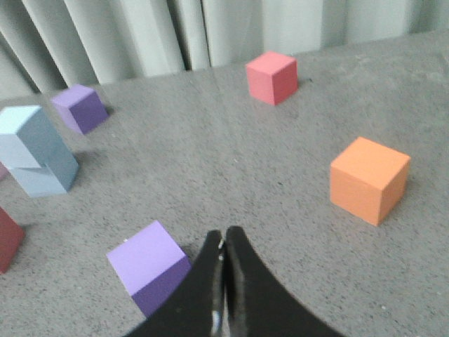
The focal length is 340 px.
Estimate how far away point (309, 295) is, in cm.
34.4
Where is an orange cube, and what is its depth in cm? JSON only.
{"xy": [370, 171], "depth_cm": 36.6}
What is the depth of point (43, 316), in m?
0.378
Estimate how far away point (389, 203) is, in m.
0.379
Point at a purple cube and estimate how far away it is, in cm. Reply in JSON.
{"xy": [150, 265], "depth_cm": 33.1}
